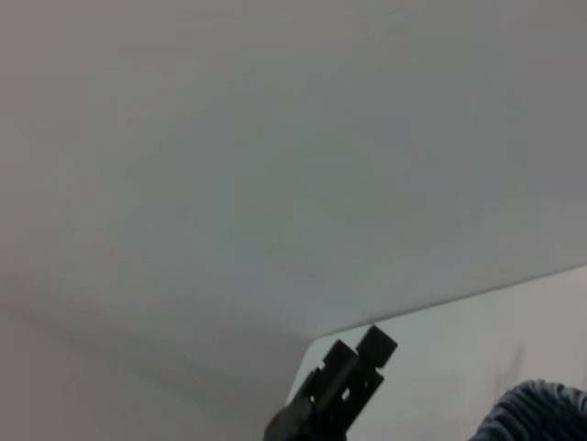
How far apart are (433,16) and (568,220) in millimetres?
218

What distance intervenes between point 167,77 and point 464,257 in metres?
0.33

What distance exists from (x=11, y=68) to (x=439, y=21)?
39.6 centimetres

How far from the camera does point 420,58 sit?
41.7cm

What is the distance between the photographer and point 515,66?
1.317ft

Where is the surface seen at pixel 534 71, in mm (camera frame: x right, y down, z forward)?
(168, -107, 401)

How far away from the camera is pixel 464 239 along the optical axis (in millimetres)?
536

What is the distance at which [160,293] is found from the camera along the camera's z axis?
74.8 centimetres

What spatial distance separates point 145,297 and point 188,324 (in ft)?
0.24

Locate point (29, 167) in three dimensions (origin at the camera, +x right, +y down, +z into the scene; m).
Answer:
(-0.301, -0.060, 0.625)

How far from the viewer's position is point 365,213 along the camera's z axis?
549 mm

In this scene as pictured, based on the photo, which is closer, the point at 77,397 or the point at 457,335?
the point at 457,335

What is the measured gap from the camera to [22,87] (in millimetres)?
545

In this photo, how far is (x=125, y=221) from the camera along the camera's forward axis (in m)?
0.66

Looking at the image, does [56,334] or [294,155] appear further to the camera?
[56,334]

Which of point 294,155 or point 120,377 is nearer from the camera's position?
point 294,155

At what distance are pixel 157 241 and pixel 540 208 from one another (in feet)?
1.39

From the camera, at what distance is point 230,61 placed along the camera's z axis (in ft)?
1.52

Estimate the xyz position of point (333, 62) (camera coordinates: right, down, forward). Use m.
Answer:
(0.027, -0.126, 0.439)

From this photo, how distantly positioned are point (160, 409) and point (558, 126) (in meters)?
0.70

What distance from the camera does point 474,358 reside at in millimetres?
519
